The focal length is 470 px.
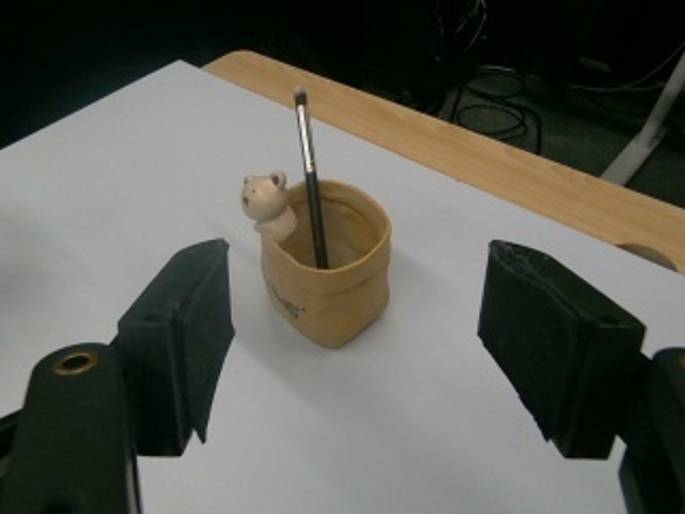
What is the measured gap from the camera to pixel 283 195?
253 mm

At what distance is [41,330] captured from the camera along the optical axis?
1.024 feet

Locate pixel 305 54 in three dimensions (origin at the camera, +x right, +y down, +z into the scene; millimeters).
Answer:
(-117, -626, 1432)

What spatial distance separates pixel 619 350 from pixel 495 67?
207.1 centimetres

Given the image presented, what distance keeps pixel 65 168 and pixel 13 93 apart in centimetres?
32.0

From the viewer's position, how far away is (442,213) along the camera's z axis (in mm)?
376

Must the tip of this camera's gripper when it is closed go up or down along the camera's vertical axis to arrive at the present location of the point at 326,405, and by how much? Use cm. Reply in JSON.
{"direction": "down", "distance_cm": 7.8}

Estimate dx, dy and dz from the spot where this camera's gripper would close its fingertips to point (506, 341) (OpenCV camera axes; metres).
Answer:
(0.031, 0.008, -0.018)

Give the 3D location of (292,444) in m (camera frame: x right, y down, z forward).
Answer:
(-0.028, 0.104, 0.256)

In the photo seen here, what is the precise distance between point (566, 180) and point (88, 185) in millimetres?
438

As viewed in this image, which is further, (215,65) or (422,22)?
(422,22)

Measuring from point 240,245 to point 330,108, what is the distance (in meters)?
0.241

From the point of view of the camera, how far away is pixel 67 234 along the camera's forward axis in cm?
37.6

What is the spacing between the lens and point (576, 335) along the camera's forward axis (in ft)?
0.243

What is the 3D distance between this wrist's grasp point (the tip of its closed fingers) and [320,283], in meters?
0.132

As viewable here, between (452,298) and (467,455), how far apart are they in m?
0.104

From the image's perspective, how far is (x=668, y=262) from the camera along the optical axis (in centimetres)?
36.0

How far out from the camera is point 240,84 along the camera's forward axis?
57.4 cm

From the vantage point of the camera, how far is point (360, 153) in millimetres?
435

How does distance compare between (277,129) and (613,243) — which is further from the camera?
(277,129)

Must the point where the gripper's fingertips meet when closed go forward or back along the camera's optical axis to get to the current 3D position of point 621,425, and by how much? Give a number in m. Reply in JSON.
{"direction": "back", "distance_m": 0.037}

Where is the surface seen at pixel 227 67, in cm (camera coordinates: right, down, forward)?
(-15.3, -25.2, 61.0)

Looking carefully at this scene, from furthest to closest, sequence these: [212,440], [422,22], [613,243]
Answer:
[422,22] → [613,243] → [212,440]

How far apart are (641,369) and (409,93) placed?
1831 millimetres

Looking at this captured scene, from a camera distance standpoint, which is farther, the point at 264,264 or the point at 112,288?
the point at 112,288

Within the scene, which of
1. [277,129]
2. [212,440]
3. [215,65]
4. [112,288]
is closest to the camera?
[212,440]

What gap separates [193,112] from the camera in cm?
49.8
